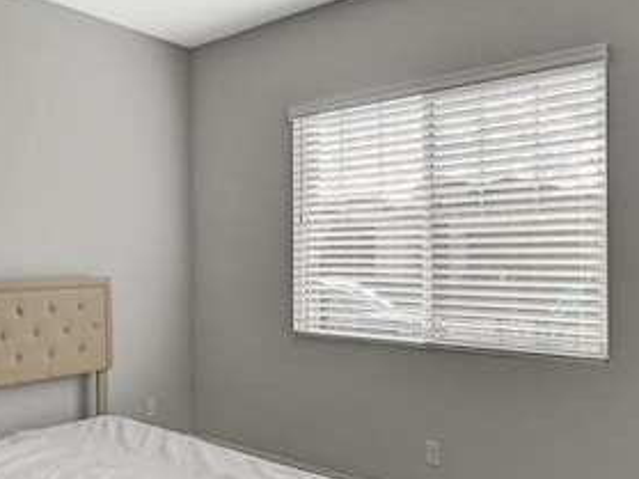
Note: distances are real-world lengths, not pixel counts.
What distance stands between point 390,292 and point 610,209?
117cm

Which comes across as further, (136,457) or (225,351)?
(225,351)

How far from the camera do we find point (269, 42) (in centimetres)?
433

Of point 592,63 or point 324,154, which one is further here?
point 324,154

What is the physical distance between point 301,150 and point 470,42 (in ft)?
3.84

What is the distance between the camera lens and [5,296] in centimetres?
329

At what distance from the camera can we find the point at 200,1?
3.87m

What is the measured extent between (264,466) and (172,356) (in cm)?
180

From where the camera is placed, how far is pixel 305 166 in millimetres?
4179

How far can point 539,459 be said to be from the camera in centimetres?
332

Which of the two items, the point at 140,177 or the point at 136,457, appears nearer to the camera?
the point at 136,457

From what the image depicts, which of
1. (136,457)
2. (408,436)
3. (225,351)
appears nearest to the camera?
(136,457)

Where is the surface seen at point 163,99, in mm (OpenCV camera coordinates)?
(-1108, -981, 4510)

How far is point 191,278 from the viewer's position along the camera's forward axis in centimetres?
470

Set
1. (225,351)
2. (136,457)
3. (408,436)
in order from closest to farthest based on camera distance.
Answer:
1. (136,457)
2. (408,436)
3. (225,351)

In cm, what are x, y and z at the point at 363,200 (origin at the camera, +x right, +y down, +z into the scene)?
(22, -22, 394)

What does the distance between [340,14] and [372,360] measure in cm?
204

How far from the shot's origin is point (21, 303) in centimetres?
338

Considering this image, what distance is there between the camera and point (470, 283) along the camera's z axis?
351cm

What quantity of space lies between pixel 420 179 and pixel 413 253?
1.31 ft

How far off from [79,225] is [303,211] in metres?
1.41

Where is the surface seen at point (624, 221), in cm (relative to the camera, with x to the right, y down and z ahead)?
(129, -8, 314)

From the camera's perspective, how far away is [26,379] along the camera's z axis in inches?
133
